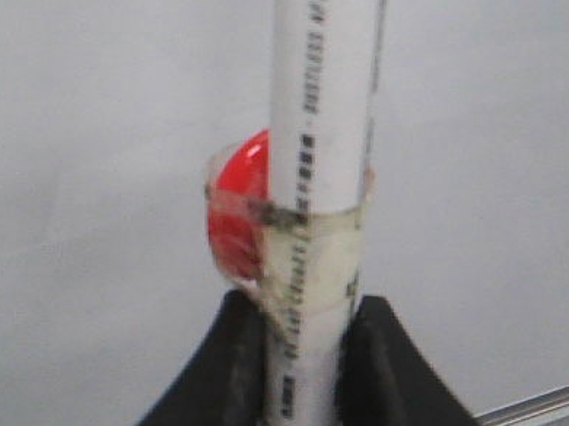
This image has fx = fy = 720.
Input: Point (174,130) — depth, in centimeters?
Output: Around 17.7 centimeters.
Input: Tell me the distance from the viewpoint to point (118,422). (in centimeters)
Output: Somewhere near 23.2 centimeters.
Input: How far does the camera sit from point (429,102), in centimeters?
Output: I'd estimate 18.5 centimeters.
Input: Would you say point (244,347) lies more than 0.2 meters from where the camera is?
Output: nope
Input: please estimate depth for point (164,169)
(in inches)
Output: 7.2 inches from the camera.
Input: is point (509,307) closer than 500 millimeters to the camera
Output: yep
